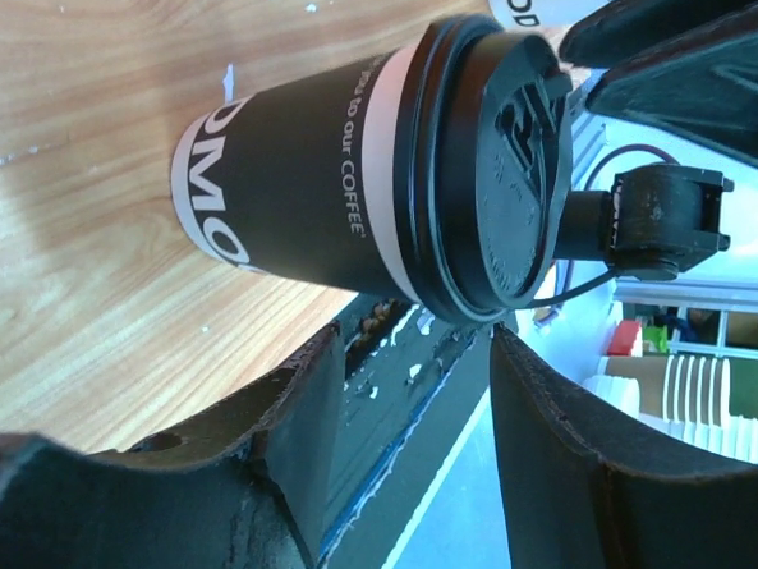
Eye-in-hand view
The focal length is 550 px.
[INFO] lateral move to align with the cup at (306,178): 0.03 metres to the left
